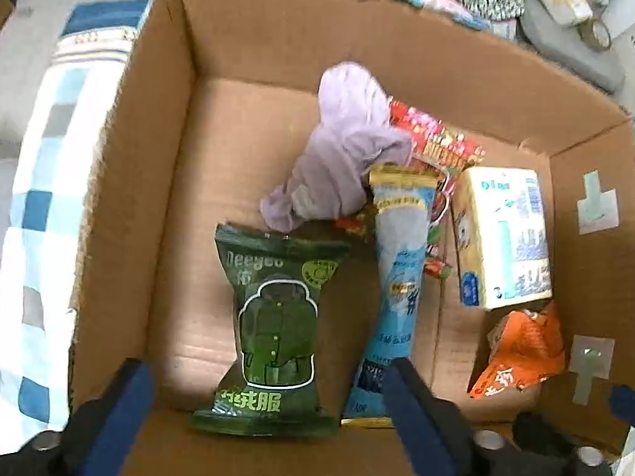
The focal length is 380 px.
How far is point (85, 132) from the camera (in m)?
0.254
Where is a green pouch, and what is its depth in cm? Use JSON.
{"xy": [278, 329], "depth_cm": 19.8}
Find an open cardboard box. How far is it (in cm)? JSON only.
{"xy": [136, 185], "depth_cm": 19.0}
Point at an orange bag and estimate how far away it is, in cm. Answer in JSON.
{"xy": [521, 351], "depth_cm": 20.7}
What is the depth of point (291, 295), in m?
0.206
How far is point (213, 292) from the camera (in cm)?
24.9
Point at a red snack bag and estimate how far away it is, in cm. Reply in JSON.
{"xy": [440, 145], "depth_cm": 24.1}
